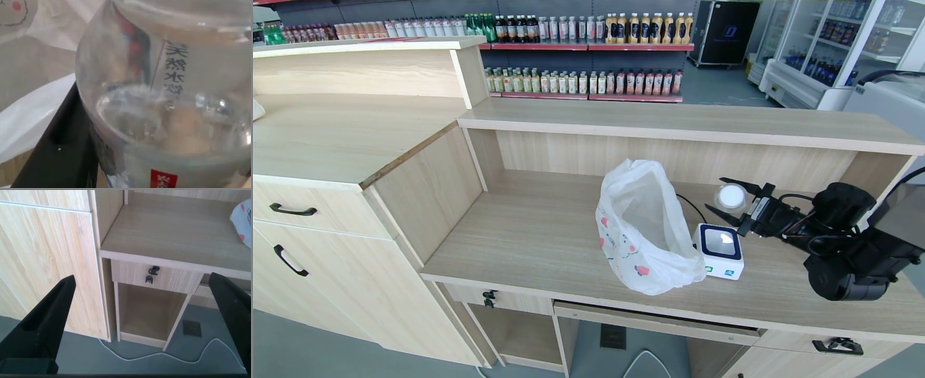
- What is the depth value of pixel column 10, row 65 (centimeters)? Number only.
= 30.5
- Which is farther away in this picture, pixel column 33, row 36 or pixel column 2, row 94?
= pixel column 33, row 36
- Depth estimate for pixel column 51, row 39, please. Answer in centimeters. Number only.
= 37.4
- what depth is pixel column 9, row 167 at
Answer in centimeters. Number only.
= 24.1
